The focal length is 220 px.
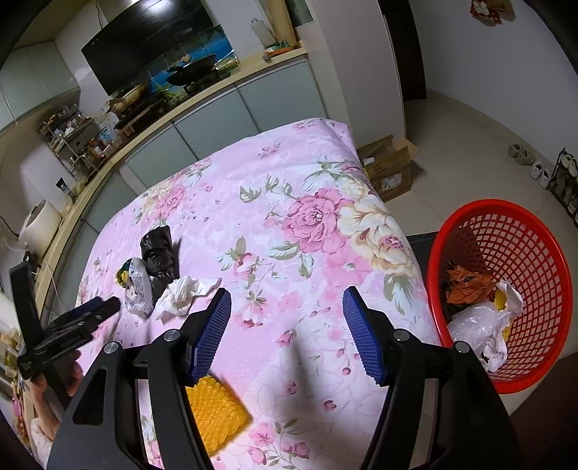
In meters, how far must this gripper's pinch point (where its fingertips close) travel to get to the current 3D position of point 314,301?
0.055

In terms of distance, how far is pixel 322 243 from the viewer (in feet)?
0.679

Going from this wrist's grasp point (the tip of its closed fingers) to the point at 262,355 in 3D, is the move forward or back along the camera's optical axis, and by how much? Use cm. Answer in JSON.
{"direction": "forward", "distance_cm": 3.5}

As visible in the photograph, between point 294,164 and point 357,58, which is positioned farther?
point 357,58

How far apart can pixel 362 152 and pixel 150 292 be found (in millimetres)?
1044

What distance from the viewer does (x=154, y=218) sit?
1.217ft

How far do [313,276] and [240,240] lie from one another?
3.99 inches

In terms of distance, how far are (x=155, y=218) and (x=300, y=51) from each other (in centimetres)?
100.6

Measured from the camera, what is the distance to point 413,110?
1.509 metres

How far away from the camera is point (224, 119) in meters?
0.974

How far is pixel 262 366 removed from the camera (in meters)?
0.158

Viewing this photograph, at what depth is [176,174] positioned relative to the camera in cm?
44.2

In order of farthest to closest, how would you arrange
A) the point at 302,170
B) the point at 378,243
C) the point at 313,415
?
1. the point at 302,170
2. the point at 378,243
3. the point at 313,415

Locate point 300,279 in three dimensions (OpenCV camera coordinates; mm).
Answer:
(12, 37, 195)

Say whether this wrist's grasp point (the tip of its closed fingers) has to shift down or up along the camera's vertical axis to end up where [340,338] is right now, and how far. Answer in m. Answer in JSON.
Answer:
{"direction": "down", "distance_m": 0.038}

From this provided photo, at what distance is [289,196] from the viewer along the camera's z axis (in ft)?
0.862

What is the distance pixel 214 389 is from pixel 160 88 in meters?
1.732

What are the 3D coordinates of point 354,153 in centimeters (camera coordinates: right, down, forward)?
(11.9, -14.9, 36.2)

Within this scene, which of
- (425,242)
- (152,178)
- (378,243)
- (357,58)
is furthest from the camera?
(152,178)

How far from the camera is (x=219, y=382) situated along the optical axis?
0.159 meters

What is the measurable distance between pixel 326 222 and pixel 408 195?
102.1 centimetres

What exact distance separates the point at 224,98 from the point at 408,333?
1.141 metres

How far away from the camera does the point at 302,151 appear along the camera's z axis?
0.321 meters

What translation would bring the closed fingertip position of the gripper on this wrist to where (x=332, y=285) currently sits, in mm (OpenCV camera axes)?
(37, 3, 50)

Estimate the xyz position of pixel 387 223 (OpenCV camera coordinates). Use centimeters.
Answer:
(9.7, -1.3, 20.1)

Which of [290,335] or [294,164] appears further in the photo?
[294,164]

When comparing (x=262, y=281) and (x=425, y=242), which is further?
(x=425, y=242)
